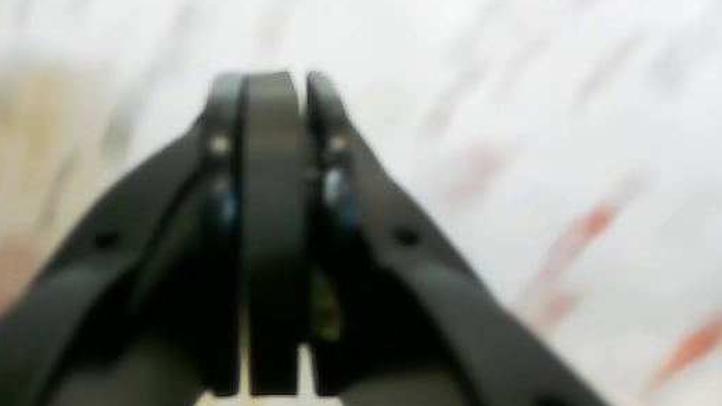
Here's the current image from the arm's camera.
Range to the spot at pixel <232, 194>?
That's 98 mm.
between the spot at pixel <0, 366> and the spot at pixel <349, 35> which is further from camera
The spot at pixel <349, 35> is deeper.
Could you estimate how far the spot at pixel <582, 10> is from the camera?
The camera is 173 mm from the spot at pixel <582, 10>.
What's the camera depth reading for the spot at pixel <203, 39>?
It's about 180 mm away.
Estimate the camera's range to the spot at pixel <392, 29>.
Around 177 mm.
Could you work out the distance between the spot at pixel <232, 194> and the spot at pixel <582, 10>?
approx 108 mm
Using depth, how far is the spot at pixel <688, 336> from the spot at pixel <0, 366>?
Approximately 155 mm.
